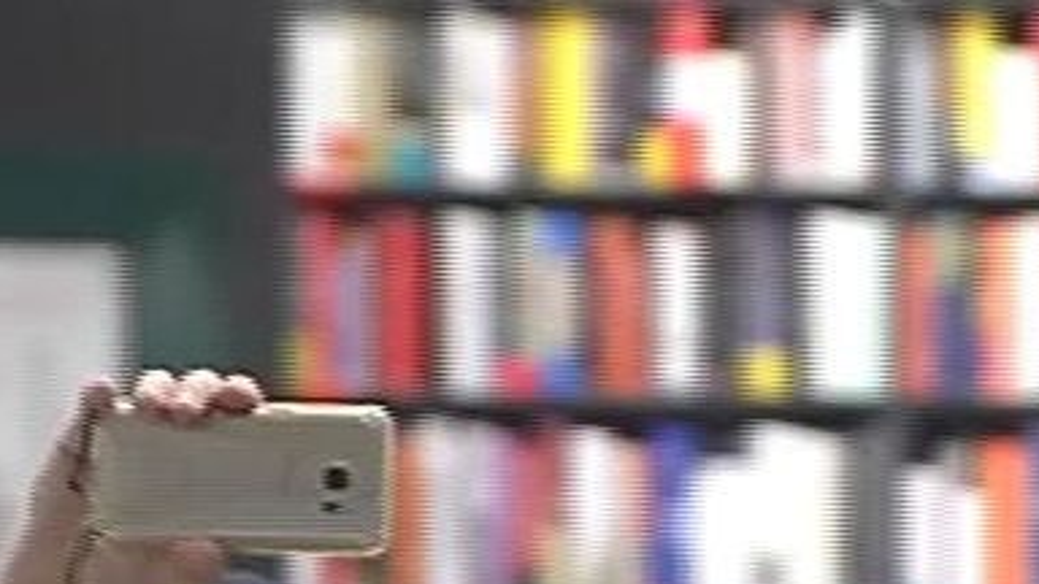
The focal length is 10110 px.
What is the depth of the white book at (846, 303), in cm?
1475.0
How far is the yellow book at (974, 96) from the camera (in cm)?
1476.6
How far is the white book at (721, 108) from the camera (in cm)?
1471.9
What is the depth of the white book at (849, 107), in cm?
1467.2
